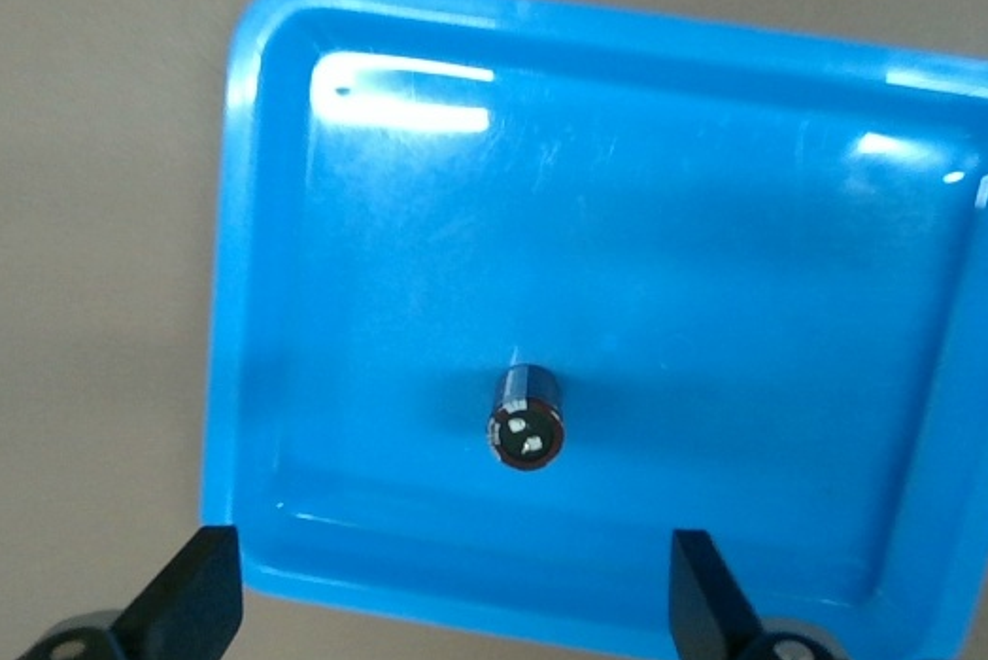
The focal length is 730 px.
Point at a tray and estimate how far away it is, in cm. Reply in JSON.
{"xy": [741, 305], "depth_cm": 32.0}
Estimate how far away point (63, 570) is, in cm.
36.3
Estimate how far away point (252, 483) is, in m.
0.334
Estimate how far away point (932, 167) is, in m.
0.304
